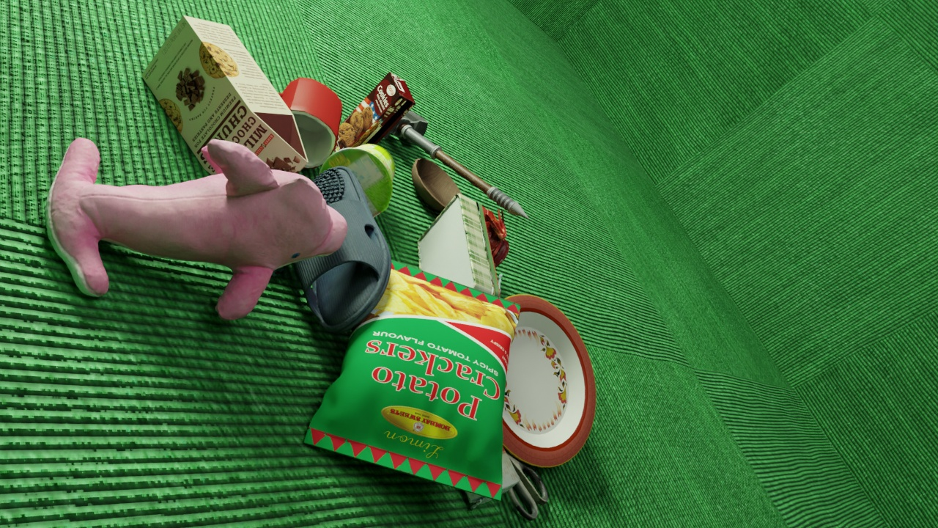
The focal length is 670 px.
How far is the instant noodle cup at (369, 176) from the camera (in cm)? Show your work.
Edges: (327, 158), (387, 207)
Physical span: about 10.7 cm
Apparent span = sqrt((387 - 327)^2 + (207 - 158)^2) = 77 px
Distance = focal length * physical span / apparent span = 670 * 10.7 / 77 = 93.1 cm
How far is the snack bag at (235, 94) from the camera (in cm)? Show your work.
Edges: (183, 16), (292, 172)
Physical span: about 21.7 cm
Apparent span = sqrt((292 - 183)^2 + (172 - 16)^2) = 190 px
Distance = focal length * physical span / apparent span = 670 * 21.7 / 190 = 76.5 cm
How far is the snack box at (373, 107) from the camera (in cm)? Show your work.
Edges: (405, 80), (342, 148)
Physical span: about 13.5 cm
Apparent span = sqrt((405 - 342)^2 + (148 - 80)^2) = 93 px
Distance = focal length * physical span / apparent span = 670 * 13.5 / 93 = 97.3 cm
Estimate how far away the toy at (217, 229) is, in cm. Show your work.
Edges: (49, 191), (343, 242)
Physical span: about 26.8 cm
Apparent span = sqrt((343 - 49)^2 + (242 - 191)^2) = 298 px
Distance = focal length * physical span / apparent span = 670 * 26.8 / 298 = 60.3 cm
